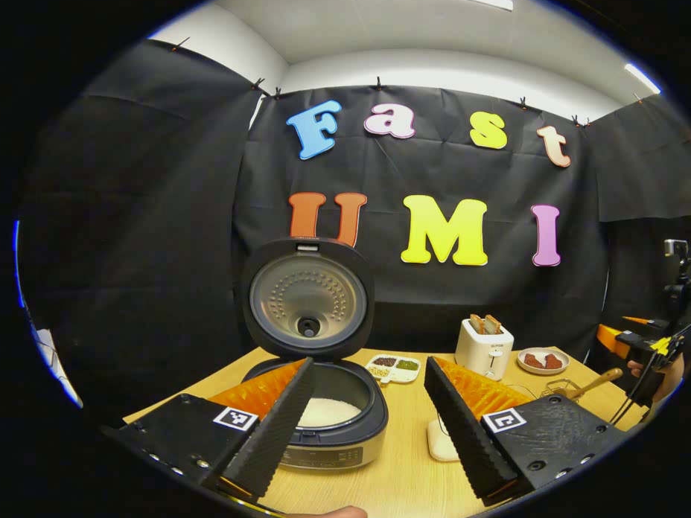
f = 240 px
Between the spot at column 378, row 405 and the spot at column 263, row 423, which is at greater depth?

The spot at column 378, row 405

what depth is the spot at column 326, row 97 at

0.90 m

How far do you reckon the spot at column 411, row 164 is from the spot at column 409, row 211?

0.23 m

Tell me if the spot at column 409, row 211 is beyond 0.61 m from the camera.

Yes

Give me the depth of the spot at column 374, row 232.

0.87 m

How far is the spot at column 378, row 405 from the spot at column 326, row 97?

1.30 m

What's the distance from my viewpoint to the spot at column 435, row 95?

0.80 m

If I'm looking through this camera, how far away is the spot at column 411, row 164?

0.85 m

